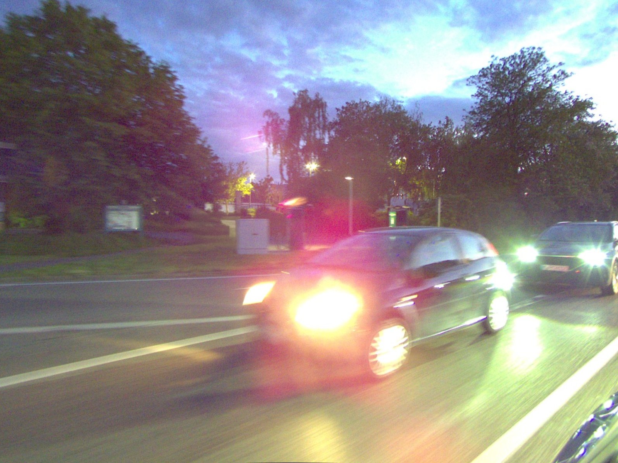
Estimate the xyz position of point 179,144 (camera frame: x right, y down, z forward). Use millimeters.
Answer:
(-7731, -5014, 22496)

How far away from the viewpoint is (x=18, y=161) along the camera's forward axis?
17.6 m

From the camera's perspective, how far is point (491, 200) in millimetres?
31158

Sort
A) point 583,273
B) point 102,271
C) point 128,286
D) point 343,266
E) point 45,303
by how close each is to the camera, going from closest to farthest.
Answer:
point 343,266
point 45,303
point 583,273
point 128,286
point 102,271

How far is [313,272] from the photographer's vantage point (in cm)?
428

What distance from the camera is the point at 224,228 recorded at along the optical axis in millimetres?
23665

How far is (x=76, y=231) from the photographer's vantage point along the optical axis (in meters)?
19.6

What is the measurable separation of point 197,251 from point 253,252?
2683mm

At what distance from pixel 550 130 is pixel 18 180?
37.7 metres

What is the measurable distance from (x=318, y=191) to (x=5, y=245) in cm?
2599

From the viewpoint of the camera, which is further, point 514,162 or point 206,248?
point 514,162

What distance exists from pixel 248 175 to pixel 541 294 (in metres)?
70.7

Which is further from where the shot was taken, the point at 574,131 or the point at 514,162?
the point at 574,131

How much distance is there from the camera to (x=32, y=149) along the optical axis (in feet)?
57.9

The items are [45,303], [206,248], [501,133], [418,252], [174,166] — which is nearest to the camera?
[418,252]

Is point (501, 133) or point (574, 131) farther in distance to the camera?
point (574, 131)

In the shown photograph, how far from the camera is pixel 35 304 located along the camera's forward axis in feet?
23.4

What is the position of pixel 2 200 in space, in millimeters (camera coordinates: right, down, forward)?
(-17588, -1736, 21210)

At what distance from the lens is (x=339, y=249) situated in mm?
4885

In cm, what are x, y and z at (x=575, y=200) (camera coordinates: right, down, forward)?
(2998, -341, 4449)

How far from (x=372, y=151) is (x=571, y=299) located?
112ft

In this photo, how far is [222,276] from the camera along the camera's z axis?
11.2 m

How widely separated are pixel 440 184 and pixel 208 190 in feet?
114
